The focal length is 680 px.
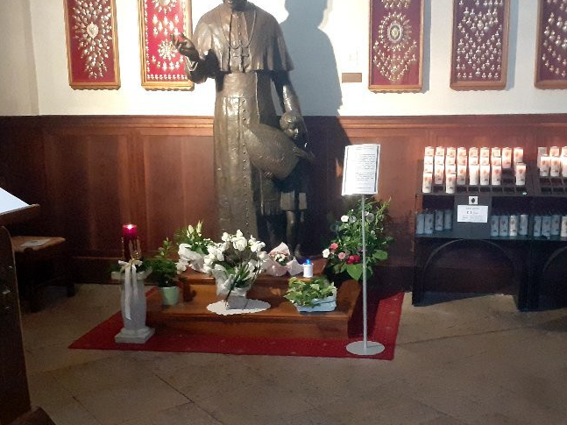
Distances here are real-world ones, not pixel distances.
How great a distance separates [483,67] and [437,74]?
1.16ft

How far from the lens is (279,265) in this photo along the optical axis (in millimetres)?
4876

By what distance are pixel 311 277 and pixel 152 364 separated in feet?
4.16

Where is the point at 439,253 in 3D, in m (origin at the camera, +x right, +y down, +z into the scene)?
(1.20, 0.32, 5.13)

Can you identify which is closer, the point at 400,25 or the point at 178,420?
the point at 178,420

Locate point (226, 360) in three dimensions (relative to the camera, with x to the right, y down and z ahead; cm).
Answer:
(-35, 91, 415)

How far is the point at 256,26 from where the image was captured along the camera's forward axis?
4.90 m

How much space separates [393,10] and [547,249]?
7.18 ft

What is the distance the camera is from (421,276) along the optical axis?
5157 mm

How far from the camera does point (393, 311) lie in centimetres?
500

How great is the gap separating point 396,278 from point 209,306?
5.56ft

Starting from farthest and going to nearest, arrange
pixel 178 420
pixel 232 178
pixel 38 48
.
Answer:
pixel 38 48, pixel 232 178, pixel 178 420

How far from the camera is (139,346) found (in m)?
4.41

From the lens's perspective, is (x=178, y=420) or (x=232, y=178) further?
(x=232, y=178)

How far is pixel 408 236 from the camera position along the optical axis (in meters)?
5.53

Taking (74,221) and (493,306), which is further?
(74,221)

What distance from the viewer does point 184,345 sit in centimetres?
439

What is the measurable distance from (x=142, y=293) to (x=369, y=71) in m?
2.50

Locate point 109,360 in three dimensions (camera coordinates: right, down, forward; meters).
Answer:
(-1.07, 0.91, 4.23)

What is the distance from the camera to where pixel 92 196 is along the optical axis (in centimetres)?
597

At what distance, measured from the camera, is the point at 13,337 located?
312 cm

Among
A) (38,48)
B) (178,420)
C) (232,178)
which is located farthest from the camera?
(38,48)

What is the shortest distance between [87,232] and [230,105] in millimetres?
1983
